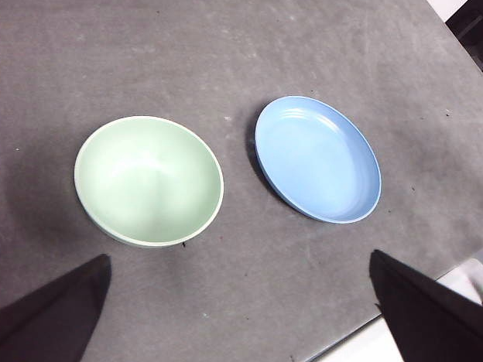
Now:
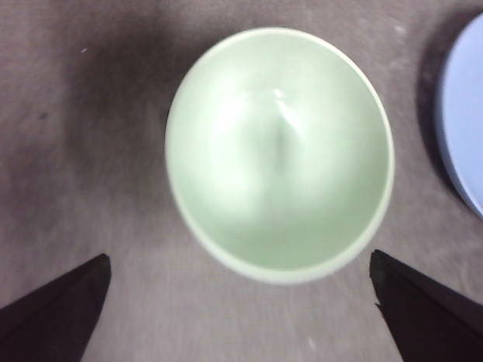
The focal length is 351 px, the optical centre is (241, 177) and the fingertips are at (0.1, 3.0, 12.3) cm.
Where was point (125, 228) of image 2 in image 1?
[53, 252]
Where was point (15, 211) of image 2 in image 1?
out of view
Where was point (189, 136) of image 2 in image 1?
[91, 181]
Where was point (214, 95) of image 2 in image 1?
[105, 157]
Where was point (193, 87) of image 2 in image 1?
[89, 150]
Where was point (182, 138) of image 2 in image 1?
[86, 180]
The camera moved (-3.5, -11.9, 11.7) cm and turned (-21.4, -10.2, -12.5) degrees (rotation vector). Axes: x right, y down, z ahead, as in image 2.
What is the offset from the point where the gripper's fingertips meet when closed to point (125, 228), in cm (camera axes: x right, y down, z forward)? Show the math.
Same point in image 1: (53, 252)
Lens distortion: small
Corrected for the turn = (53, 252) rotated by (21.4, 10.2, 12.5) degrees = (129, 86)
Shift in y = 86 - 228 = -142 px
Pixels from centre = 86 - 177 = -91 px
Depth = (focal length * move down - pixels from centre * move ahead) / shift = (351 * (-11.9) - (-91) * 11.7) / (-142) = (-4176.9 - (-1064.7)) / (-142) = -3112.2 / (-142) = 21.9 cm
Right of the camera = (x - centre x) * depth / focal length = (125 - 241) * 21.9 / 351 = -7.2 cm
Down from the camera = (y - centre y) * depth / focal length = (228 - 177) * 21.9 / 351 = 3.2 cm
Offset = (right, down, depth) - fingertips = (-7.2, 3.2, 21.9) - (0.1, 3.0, 12.3) = (-7.3, 0.2, 9.6) cm
If I closed now, would that point be between the fingertips? no
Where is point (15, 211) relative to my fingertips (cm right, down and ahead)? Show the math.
Same point in image 1: out of view, so can't triangulate
Estimated depth: about 20.4 cm
Right of the camera = (x - centre x) * depth / focal length = (15 - 241) * 20.4 / 351 = -13.1 cm
Down from the camera = (y - centre y) * depth / focal length = (211 - 177) * 20.4 / 351 = 2.0 cm
Offset = (right, down, depth) - fingertips = (-13.1, 2.0, 20.4) - (0.1, 3.0, 12.3) = (-13.2, -1.0, 8.1) cm
If I closed now, would that point be between the fingertips? no
